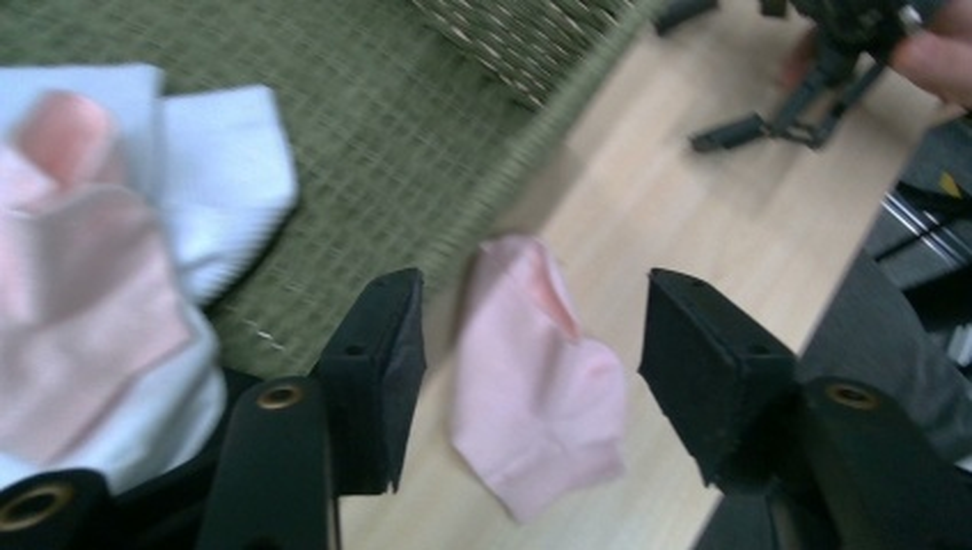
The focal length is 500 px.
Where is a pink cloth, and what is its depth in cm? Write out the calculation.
Position in the image: (537, 418)
Edges: (534, 515), (546, 251)
Apparent size = sqrt((546 - 534)^2 + (515 - 251)^2) = 264 px
Actual size: about 13.7 cm
Distance = focal length * actual size / apparent size = 500 * 13.7 / 264 = 25.9 cm
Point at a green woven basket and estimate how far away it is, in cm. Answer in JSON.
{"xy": [434, 88], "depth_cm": 27.7}
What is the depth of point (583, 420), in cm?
26.4
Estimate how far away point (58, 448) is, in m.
0.168
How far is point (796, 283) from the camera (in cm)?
31.4
